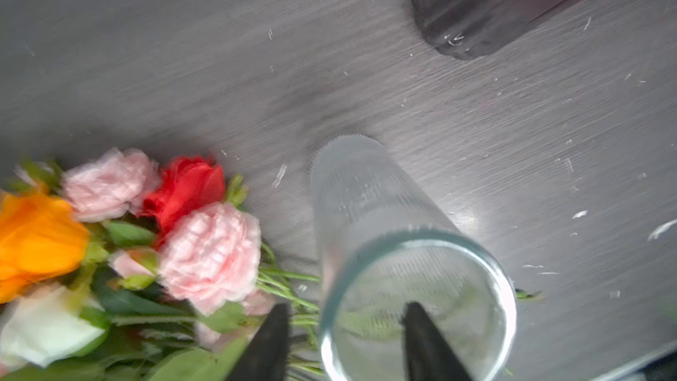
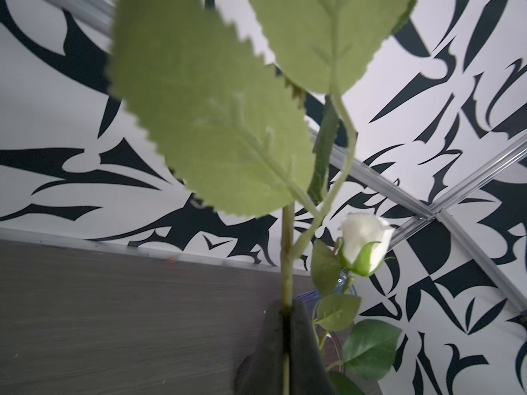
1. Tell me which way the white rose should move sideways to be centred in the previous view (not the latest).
right
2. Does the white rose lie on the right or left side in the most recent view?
right
